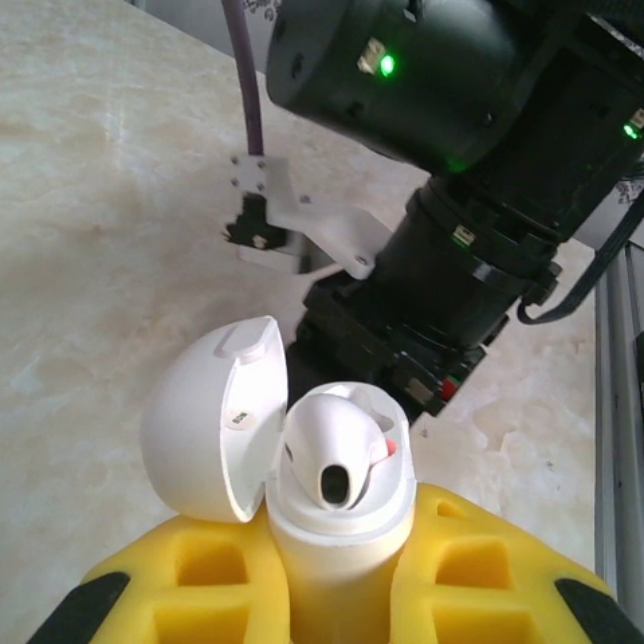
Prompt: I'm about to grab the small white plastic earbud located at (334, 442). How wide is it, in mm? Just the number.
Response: 14

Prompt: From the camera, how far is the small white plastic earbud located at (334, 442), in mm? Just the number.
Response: 66

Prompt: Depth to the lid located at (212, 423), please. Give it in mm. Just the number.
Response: 63

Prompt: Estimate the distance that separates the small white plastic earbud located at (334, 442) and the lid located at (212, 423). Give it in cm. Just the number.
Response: 1.5

